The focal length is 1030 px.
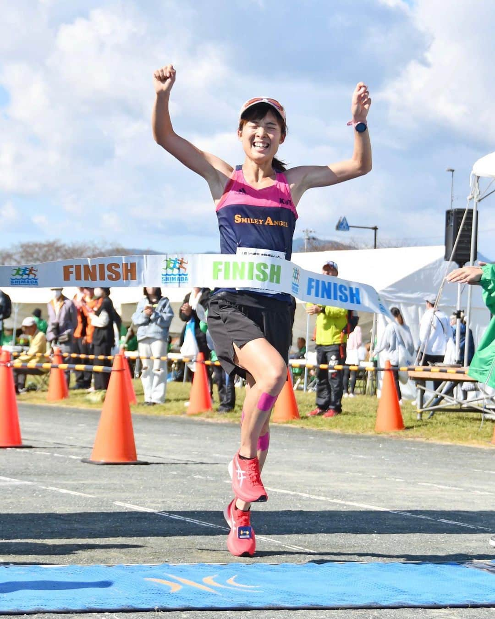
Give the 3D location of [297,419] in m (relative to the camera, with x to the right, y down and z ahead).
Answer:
(0.78, 1.72, 16.06)

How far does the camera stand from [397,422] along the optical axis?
14562 mm

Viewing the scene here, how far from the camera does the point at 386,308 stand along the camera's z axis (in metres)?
5.90

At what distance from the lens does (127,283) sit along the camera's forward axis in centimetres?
543

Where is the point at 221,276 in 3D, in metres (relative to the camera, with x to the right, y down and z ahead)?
(-0.13, -0.17, 5.23)

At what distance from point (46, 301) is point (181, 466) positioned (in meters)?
24.8

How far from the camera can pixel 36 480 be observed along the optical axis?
27.2 ft

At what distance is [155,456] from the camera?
1064 cm

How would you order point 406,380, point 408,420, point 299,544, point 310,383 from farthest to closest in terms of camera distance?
1. point 310,383
2. point 406,380
3. point 408,420
4. point 299,544

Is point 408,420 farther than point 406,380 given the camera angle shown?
No

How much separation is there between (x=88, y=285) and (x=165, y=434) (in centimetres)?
836

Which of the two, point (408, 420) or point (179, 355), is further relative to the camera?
point (179, 355)

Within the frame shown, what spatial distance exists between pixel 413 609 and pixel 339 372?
37.8 feet

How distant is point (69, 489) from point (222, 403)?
9.19 metres

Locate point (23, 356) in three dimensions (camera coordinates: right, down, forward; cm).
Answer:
(-473, 98, 2177)

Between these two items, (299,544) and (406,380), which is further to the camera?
(406,380)

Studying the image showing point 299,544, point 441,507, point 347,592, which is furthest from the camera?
point 441,507

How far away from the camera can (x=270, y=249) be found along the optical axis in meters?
5.23

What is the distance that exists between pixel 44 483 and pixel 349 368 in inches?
287

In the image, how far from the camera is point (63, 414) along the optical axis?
17062mm

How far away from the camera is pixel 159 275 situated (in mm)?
5387

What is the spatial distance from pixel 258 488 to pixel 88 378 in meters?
18.1

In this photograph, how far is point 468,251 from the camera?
17.0 m
